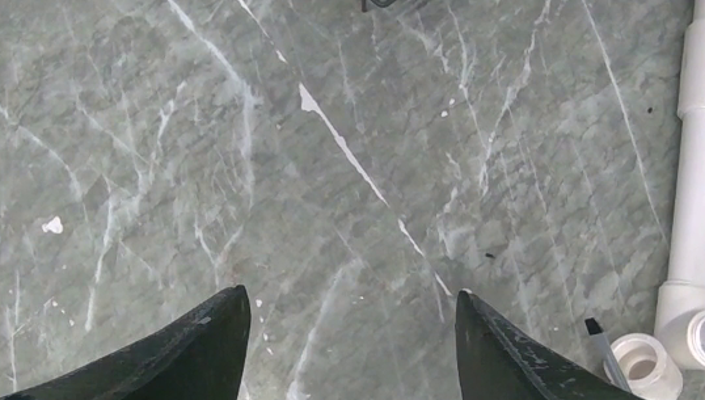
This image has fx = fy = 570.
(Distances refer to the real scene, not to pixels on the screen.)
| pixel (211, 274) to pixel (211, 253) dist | 13 millimeters |
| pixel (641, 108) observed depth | 389 millimeters |
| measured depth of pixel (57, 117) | 375 millimeters |
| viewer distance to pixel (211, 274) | 349 millimeters |
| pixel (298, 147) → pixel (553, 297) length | 190 millimeters |
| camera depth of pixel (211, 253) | 352 millimeters |
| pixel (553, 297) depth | 350 millimeters |
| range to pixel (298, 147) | 374 millimeters |
